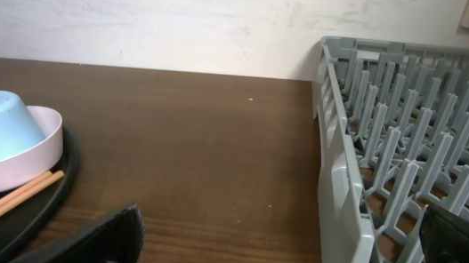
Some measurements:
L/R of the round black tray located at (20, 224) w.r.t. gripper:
Left
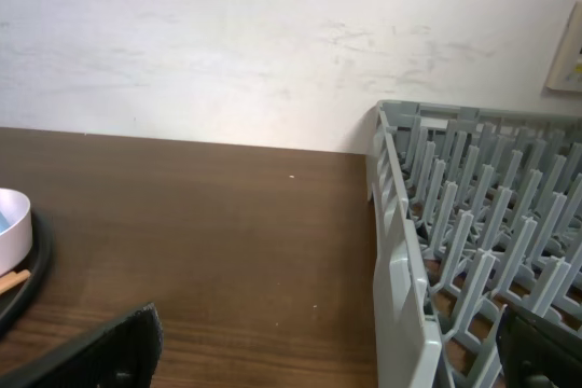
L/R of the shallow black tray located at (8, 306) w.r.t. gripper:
Left
